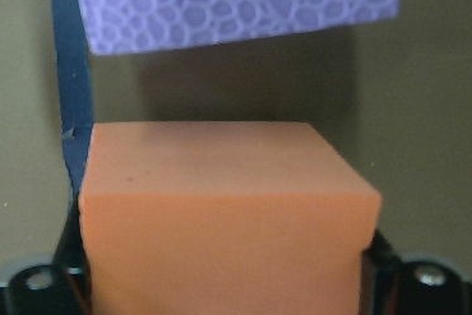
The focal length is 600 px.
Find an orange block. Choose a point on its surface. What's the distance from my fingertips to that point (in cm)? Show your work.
Where the fingertips would meet: pixel (214, 220), depth ~ 15.9 cm
Orange block: pixel (227, 231), depth ~ 11.8 cm
Forward = object depth - fingertip depth = 11.8 - 15.9 = -4.1 cm
Right of the fingertips ~ 0.0 cm
Down from the fingertips ~ -0.8 cm
Total distance = sqrt(forward**2 + right**2 + down**2) = sqrt((-4.1)**2 + 0.0**2 + (-0.8)**2) = 4.2 cm
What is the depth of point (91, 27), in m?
0.11
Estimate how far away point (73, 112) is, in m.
0.18
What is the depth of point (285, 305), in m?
0.12
